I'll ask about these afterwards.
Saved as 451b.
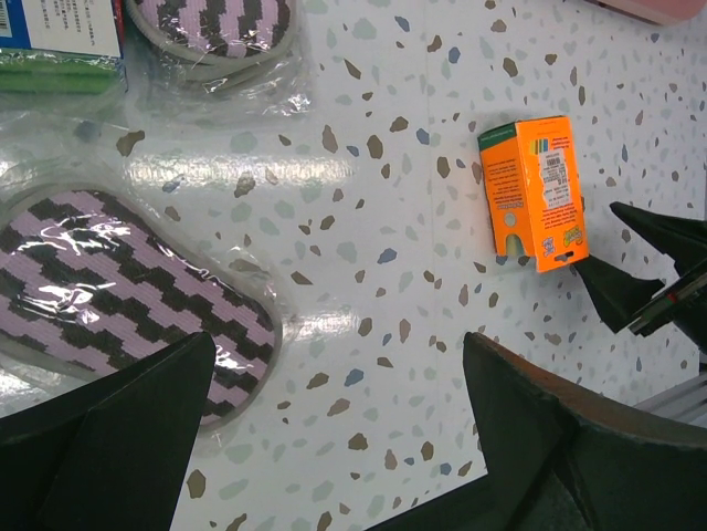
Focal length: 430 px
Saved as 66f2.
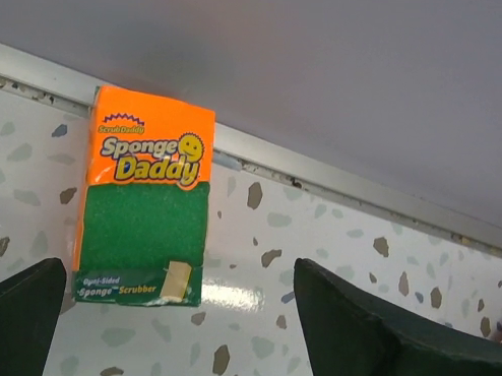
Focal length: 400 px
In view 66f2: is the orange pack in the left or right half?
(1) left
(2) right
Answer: 1
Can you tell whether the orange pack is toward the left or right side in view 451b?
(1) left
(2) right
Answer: 2
